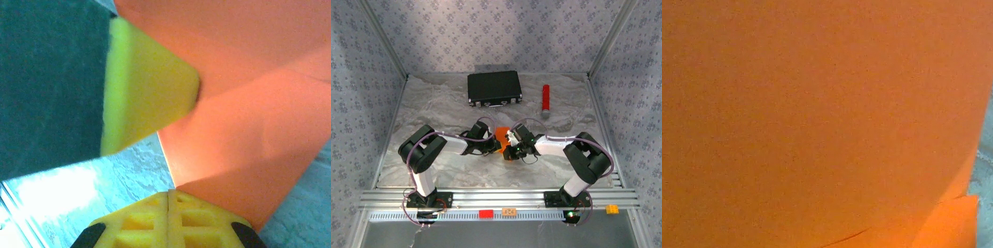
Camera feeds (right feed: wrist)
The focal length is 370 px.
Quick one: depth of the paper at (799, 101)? The range from the camera to the paper at (799, 101) is 6.3 centimeters.
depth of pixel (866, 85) The depth of pixel (866, 85) is 7.3 centimeters.
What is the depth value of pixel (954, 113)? Pixel (954, 113) sits 9.9 centimeters from the camera.
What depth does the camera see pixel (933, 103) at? The z-distance from the camera to pixel (933, 103) is 9.1 centimeters.
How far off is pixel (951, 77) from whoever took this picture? Pixel (951, 77) sits 9.4 centimeters from the camera.
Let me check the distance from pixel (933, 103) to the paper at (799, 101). The vector from pixel (933, 103) to the paper at (799, 101) has a length of 4.2 centimeters.
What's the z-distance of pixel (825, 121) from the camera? The depth of pixel (825, 121) is 6.7 centimeters.
